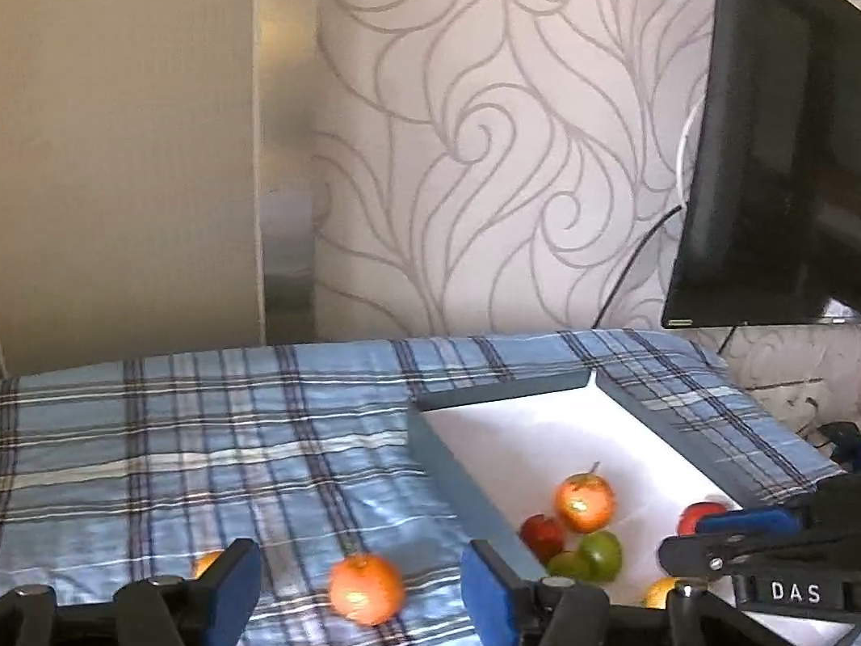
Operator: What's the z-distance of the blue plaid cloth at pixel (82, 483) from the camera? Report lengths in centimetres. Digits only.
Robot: 38.7
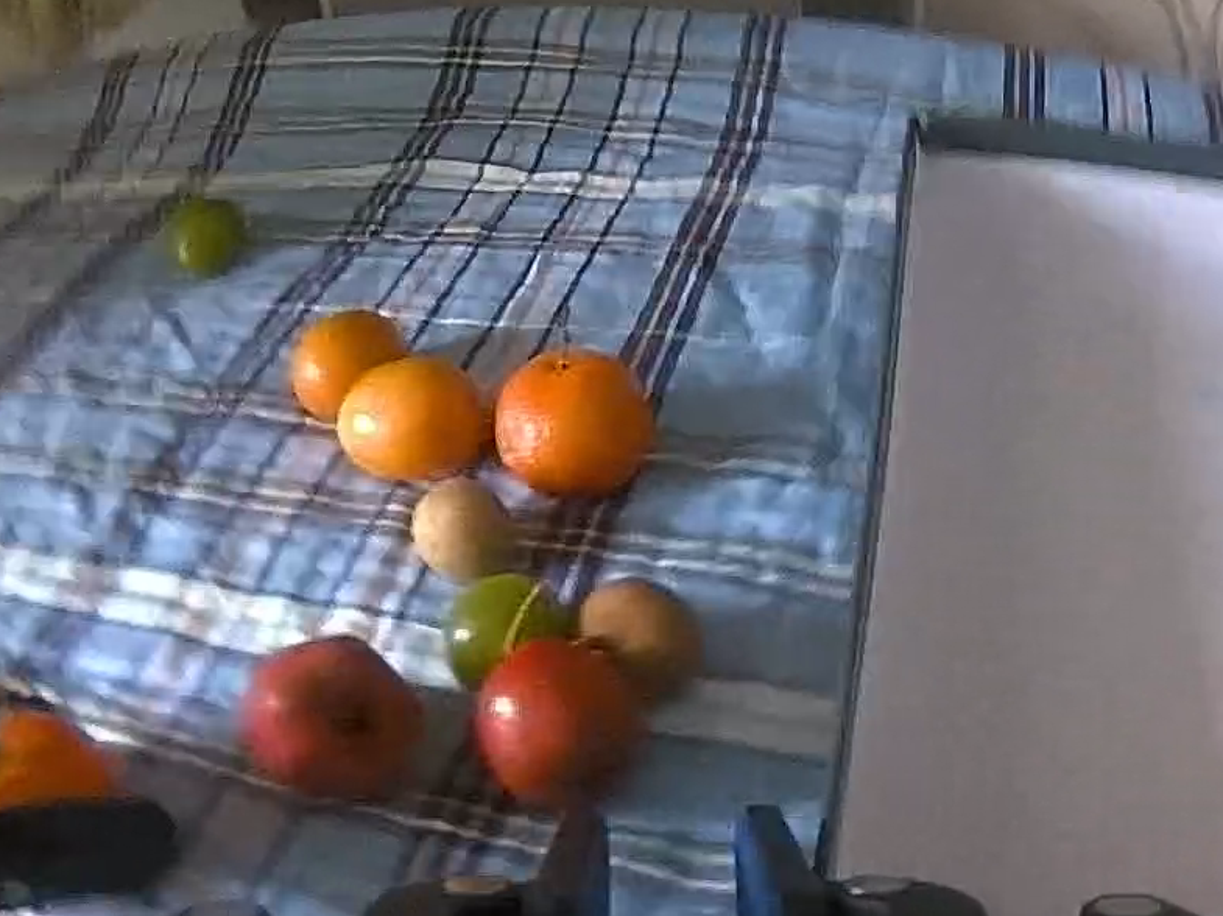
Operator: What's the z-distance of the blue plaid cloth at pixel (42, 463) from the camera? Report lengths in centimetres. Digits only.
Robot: 31.7
